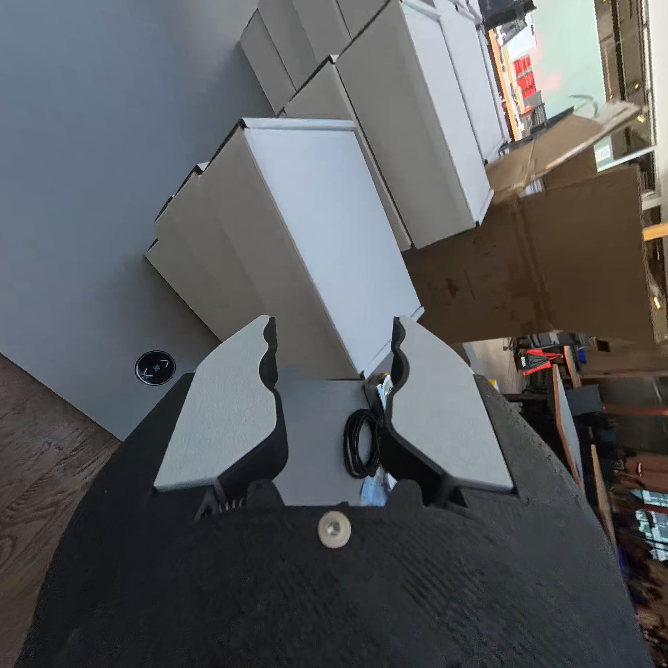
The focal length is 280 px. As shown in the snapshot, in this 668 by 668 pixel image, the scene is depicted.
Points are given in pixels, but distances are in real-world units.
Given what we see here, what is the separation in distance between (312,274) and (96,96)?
32.1 cm

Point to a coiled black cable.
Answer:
[361, 448]

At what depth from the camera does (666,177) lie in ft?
15.82

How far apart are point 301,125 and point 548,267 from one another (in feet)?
0.87

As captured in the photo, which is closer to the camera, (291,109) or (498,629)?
(498,629)

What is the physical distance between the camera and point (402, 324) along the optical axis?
0.12m

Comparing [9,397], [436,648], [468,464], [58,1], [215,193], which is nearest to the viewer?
[436,648]

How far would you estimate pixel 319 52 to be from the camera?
1.219 feet

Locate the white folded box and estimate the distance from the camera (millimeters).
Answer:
(318,235), 166 millimeters

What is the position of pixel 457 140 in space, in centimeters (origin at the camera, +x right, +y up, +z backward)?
(9.7, 15.2, -22.0)

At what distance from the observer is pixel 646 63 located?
4.32 meters

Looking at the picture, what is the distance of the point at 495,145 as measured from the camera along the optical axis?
0.35m

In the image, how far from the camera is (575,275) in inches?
10.28

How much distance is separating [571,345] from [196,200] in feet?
17.36

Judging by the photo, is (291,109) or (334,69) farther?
(291,109)

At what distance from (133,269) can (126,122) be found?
15.9cm

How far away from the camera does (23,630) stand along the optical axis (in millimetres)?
636

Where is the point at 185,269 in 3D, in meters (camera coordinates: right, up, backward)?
(-0.135, 0.059, -0.254)

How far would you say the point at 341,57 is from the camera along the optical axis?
0.655ft

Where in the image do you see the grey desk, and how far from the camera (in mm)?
(90, 144), 267 mm
